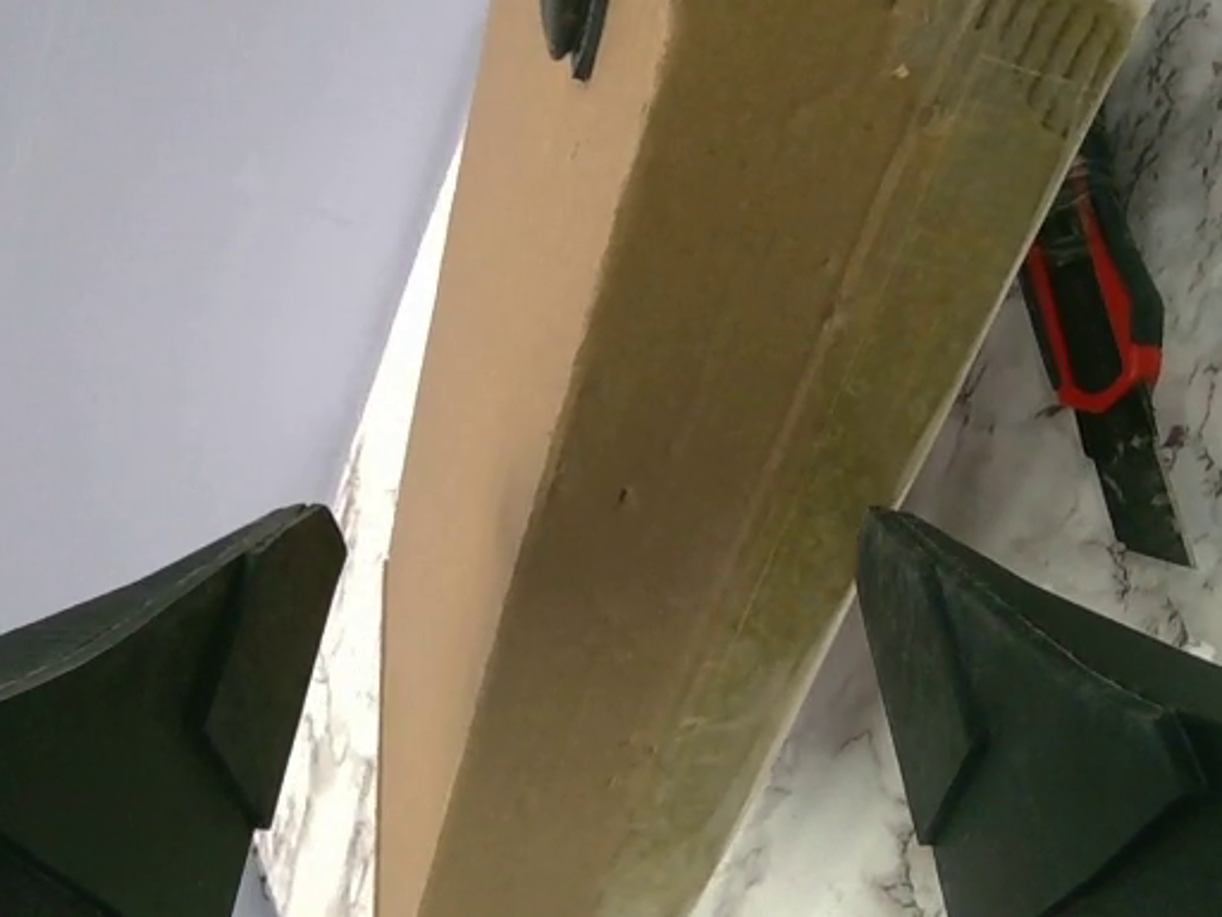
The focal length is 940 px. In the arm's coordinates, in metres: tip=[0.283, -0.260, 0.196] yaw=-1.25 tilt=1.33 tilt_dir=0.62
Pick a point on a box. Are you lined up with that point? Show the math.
Box: at (748, 380)
Going straight down, the gripper lands at: (593, 533)
Error right in the picture ≈ 0.031 m
Error up in the picture ≈ 0.018 m
Picture right, in the arm's axes = (cos(yaw), sin(yaw)) = (cos(-1.25), sin(-1.25)) = (0.315, -0.949)
Picture up, in the arm's axes = (-sin(yaw), cos(yaw)) = (0.949, 0.315)
Move = error right · picture right + error up · picture up = 0.031 · (0.315, -0.949) + 0.018 · (0.949, 0.315) = (0.027, -0.024) m
Target = tip + move = (0.283, -0.260) + (0.027, -0.024) = (0.310, -0.284) m
Length of the move = √(0.027² + (-0.024)²) = 0.036 m
Lined up (within 0.02 m)? 0.036 ≥ 0.02, so no
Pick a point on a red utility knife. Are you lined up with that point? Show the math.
Red utility knife: at (1099, 359)
Going straight down, the gripper lands at: (593, 533)
Error right in the picture ≈ 0.017 m
Error up in the picture ≈ 0.066 m
Picture right, in the arm's axes = (cos(yaw), sin(yaw)) = (cos(-1.25), sin(-1.25)) = (0.315, -0.949)
Picture up, in the arm's axes = (-sin(yaw), cos(yaw)) = (0.949, 0.315)
Move = error right · picture right + error up · picture up = 0.017 · (0.315, -0.949) + 0.066 · (0.949, 0.315) = (0.068, 0.005) m
Target = tip + move = (0.283, -0.260) + (0.068, 0.005) = (0.351, -0.255) m
Length of the move = √(0.068² + 0.005²) = 0.068 m
Lined up (within 0.02 m)? 0.068 ≥ 0.02, so no
